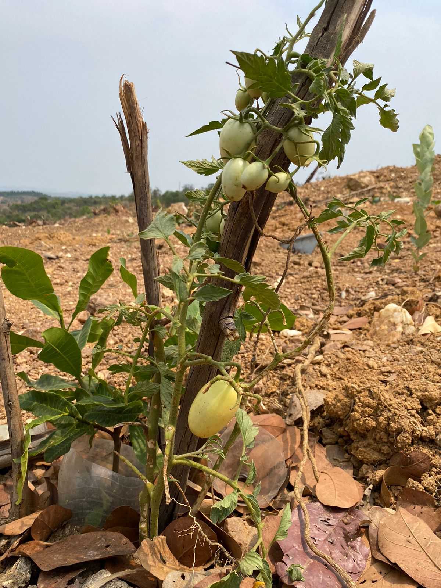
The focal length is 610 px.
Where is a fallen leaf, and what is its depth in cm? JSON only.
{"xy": [82, 549], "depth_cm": 71.8}
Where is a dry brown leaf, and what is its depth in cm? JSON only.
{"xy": [159, 558], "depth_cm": 67.9}
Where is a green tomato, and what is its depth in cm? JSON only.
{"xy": [212, 409], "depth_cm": 59.8}
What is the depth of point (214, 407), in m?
0.597
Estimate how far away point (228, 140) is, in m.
0.594
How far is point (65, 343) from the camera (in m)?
0.814
